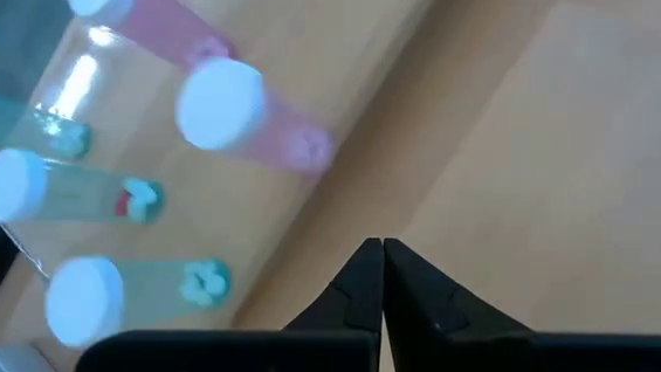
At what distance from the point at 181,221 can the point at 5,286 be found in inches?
8.65

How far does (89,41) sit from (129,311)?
7.17 inches

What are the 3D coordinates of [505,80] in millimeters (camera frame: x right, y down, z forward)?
(84, -51, 179)

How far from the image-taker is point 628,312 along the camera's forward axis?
147 mm

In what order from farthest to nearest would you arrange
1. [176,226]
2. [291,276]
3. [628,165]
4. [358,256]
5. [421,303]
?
[291,276]
[176,226]
[628,165]
[358,256]
[421,303]

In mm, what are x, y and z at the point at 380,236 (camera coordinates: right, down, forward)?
(26, 26, 192)

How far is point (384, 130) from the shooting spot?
19.9cm

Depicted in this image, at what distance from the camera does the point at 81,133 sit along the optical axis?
0.22m

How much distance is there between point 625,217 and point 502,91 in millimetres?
76

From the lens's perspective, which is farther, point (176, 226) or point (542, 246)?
point (176, 226)

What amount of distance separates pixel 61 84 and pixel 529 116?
26.5cm

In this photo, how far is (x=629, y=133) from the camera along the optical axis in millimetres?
155

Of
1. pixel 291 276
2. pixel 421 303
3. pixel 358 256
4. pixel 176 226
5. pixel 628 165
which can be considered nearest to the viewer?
pixel 421 303

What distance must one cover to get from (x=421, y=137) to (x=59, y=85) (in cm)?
21.9

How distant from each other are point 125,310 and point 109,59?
0.530 ft

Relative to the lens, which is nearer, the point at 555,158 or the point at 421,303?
the point at 421,303

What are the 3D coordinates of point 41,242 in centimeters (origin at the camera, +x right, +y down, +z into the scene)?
(-16.8, 3.3, 22.5)

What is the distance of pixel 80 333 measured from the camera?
117 mm

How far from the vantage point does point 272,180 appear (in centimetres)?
17.0

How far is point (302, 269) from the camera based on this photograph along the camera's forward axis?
0.679 feet

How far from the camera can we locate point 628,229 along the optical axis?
0.15 meters

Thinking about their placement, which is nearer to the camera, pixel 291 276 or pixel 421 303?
pixel 421 303

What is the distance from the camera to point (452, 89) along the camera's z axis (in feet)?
0.62
